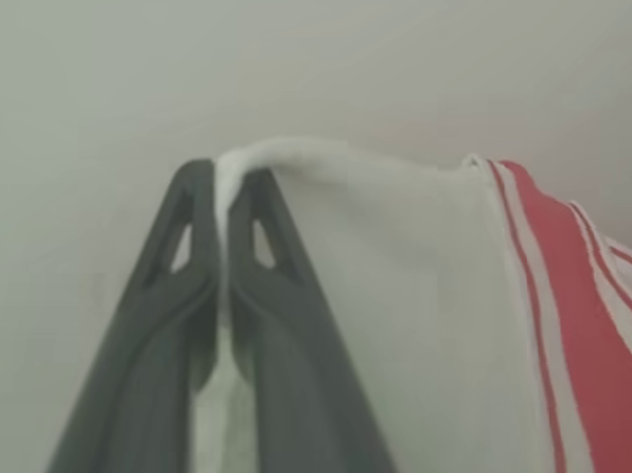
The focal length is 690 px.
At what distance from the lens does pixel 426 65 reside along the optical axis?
0.30 metres

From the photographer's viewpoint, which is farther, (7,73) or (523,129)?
(523,129)

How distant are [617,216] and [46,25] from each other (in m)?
0.30

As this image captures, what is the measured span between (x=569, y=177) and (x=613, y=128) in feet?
0.11

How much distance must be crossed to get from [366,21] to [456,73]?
51mm

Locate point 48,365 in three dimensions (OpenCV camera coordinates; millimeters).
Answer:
(-126, 61, 328)

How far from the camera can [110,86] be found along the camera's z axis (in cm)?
26.6

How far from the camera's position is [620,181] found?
370 mm

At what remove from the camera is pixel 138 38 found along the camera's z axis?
0.26 m

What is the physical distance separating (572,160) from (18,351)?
28.3 centimetres

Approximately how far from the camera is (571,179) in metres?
0.36

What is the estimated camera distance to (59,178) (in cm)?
28.0

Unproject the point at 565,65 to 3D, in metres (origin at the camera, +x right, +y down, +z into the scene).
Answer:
(0.117, -0.081, 0.322)

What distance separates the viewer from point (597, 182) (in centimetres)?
36.4

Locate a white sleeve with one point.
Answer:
[398,305]

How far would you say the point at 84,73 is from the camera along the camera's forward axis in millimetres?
260
